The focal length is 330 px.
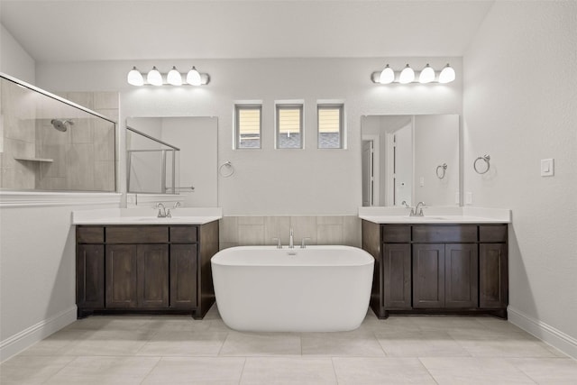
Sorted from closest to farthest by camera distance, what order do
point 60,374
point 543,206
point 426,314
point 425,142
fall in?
1. point 60,374
2. point 543,206
3. point 426,314
4. point 425,142

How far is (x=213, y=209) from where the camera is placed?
328 centimetres

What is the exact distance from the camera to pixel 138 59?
3293 millimetres

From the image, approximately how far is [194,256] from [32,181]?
1318mm

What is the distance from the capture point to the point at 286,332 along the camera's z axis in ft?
7.94

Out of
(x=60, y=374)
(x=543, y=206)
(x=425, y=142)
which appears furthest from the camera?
(x=425, y=142)

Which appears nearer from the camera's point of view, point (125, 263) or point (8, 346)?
point (8, 346)

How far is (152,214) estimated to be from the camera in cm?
334

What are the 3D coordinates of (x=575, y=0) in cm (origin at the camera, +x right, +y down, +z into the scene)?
(174, -117, 200)

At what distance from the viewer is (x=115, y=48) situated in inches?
125

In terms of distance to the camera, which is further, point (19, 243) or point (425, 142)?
point (425, 142)

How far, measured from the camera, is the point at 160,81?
10.5 feet

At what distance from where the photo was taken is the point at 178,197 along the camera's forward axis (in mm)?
3297

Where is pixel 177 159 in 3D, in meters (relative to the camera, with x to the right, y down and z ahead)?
(-1.12, -0.33, 3.29)

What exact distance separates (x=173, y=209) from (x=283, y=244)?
1.16 m

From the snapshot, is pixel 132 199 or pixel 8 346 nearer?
pixel 8 346

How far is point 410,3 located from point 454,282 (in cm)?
236

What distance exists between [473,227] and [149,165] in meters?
3.02

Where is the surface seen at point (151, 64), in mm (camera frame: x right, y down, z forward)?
(-1377, -1290, 3314)

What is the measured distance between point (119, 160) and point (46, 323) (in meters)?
1.57

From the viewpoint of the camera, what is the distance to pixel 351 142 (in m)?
3.28

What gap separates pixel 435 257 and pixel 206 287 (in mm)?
1907

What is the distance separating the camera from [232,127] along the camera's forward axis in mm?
3293
